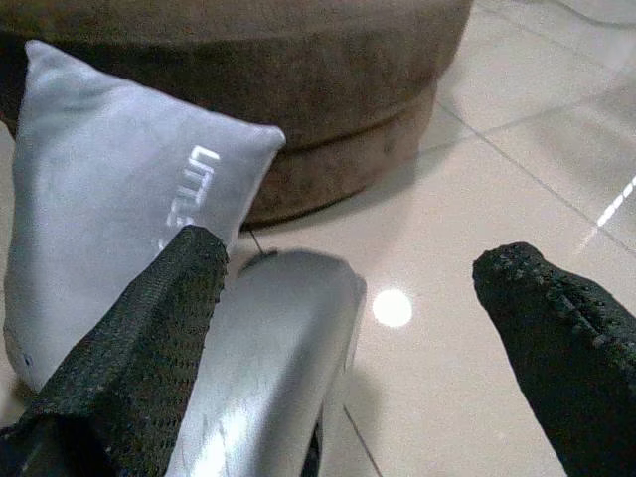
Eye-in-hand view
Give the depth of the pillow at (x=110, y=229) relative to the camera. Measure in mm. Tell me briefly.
The pillow at (x=110, y=229) sits 373 mm from the camera.
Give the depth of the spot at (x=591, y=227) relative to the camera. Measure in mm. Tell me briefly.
The spot at (x=591, y=227) sits 753 mm from the camera.
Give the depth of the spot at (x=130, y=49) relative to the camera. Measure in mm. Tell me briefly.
The spot at (x=130, y=49) sits 416 mm from the camera.
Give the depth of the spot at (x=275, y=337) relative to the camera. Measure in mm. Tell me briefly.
The spot at (x=275, y=337) sits 168 mm from the camera.
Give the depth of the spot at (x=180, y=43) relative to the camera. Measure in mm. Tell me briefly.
The spot at (x=180, y=43) sits 418 mm from the camera.
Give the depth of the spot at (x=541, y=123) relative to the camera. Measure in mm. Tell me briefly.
The spot at (x=541, y=123) sits 965 mm from the camera.
